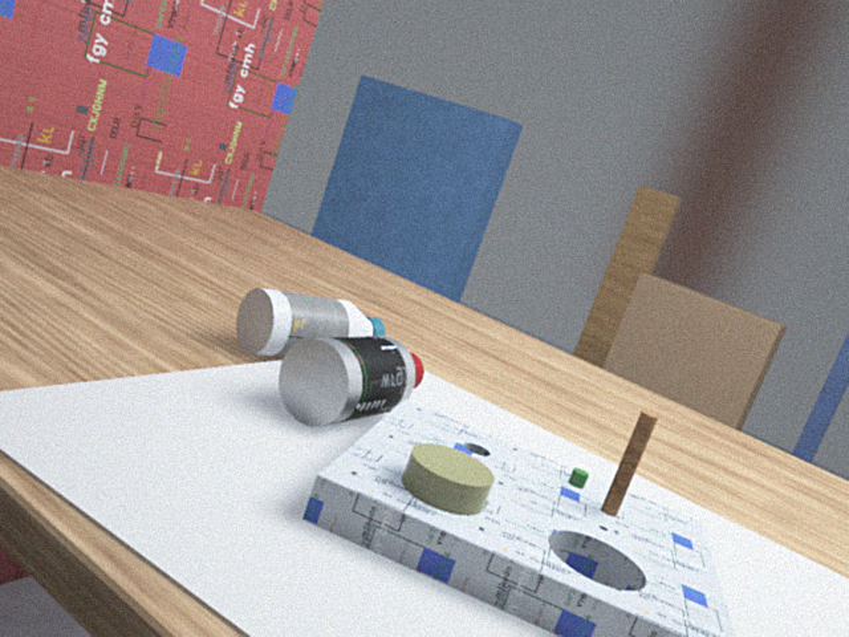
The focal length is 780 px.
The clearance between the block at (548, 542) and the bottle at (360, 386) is 0.5 cm.
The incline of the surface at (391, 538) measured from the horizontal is 90 deg.
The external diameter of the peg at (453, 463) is 4.6 cm.
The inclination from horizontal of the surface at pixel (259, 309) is 90 deg.
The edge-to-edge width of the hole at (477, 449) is 1.9 cm.
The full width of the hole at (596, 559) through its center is 5.3 cm.
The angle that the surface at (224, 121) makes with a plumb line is 0 deg.
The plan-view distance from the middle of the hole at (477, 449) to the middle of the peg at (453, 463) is 8.7 cm.
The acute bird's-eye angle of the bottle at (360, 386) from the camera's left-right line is 58 deg.
